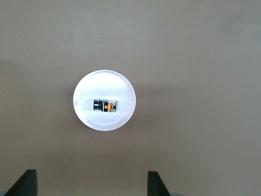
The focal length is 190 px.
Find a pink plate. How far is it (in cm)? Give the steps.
Pixel: (83, 113)
Edges: (73, 100), (135, 100)
Apparent span = 135 - 73 = 62 px
True span: about 18.6 cm
Distance from the camera = focal length * true span / apparent span = 190 * 18.6 / 62 = 57.0 cm
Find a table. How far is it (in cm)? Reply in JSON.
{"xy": [193, 47], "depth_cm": 53.5}
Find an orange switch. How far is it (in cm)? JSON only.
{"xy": [105, 105], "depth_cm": 54.6}
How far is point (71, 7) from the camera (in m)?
0.51
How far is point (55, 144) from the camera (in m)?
0.62
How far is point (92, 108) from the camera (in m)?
0.58
